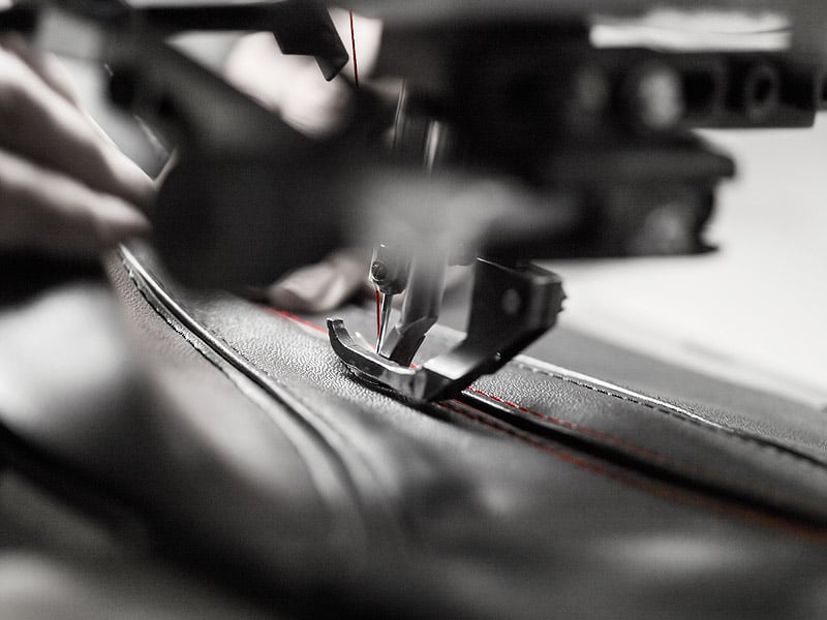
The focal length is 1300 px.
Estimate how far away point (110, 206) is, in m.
0.21
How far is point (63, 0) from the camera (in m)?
0.21
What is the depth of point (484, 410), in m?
0.21
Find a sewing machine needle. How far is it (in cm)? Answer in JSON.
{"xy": [384, 317], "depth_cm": 22.5}
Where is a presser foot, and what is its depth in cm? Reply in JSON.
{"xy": [483, 343], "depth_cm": 20.1}
